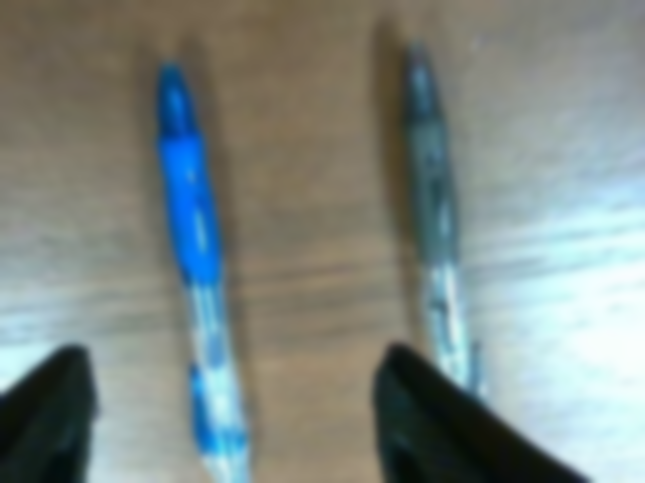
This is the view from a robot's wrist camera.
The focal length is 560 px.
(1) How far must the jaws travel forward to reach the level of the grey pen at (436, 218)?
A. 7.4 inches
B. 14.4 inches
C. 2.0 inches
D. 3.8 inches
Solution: C
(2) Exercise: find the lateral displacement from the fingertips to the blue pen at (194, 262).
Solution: Left 0.5 inches.
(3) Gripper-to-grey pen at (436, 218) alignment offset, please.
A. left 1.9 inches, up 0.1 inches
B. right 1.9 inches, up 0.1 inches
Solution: B
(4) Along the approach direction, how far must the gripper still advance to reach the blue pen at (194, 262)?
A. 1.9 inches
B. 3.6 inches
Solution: A
